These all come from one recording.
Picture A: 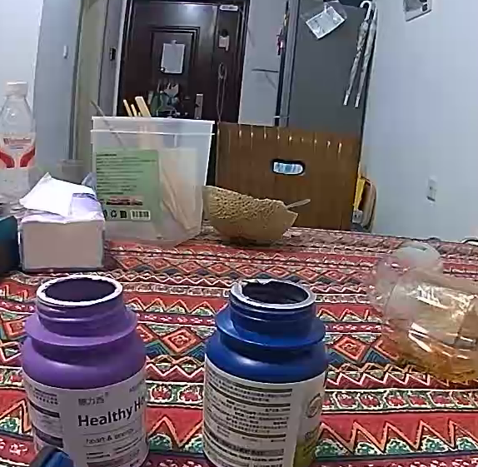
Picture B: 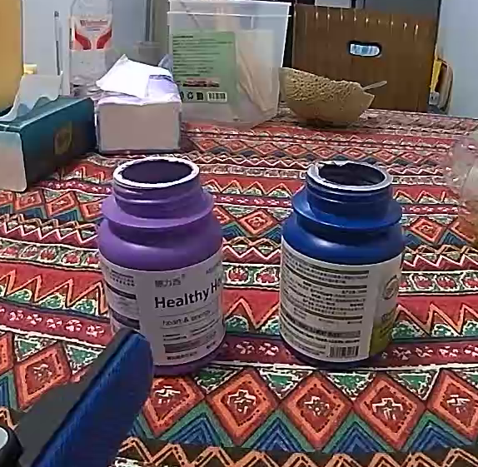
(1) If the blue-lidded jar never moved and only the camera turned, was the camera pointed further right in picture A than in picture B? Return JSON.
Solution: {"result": "yes"}
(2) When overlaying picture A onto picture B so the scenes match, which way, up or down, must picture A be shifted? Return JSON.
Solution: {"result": "up"}
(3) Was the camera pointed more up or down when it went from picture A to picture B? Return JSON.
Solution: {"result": "down"}
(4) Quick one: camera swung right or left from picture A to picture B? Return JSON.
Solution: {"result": "left"}
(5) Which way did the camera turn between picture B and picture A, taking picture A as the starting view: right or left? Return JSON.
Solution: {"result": "left"}
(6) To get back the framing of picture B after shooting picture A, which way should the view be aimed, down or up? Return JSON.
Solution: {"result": "down"}
